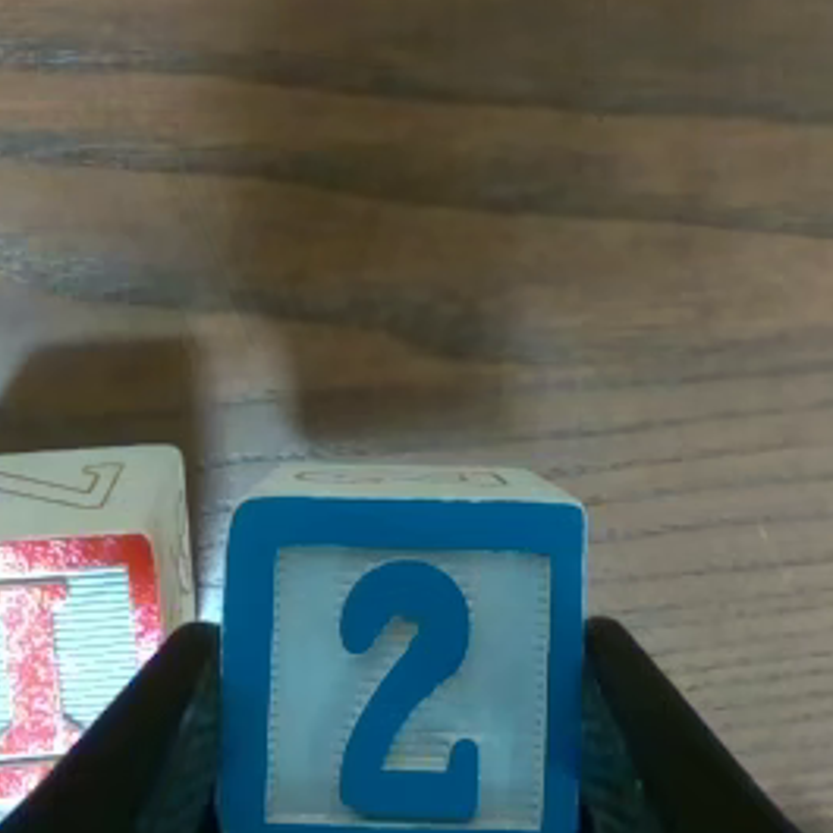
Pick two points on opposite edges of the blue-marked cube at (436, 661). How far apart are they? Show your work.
Physical span ≈ 2.8 cm
Endpoints: (224, 661), (579, 661)
Span in the image = 579 − 224 = 355 px
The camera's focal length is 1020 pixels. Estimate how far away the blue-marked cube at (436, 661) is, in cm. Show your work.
Depth = focal length × physical span / span in the image = 1020 × 2.8 / 355 = 8.0 cm
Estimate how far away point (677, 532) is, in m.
0.15
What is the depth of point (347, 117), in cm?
13.1
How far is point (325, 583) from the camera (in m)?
0.08
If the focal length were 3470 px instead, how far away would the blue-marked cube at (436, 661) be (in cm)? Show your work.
Depth = focal length × physical span / span in the image = 3470 × 2.8 / 355 = 27.4 cm
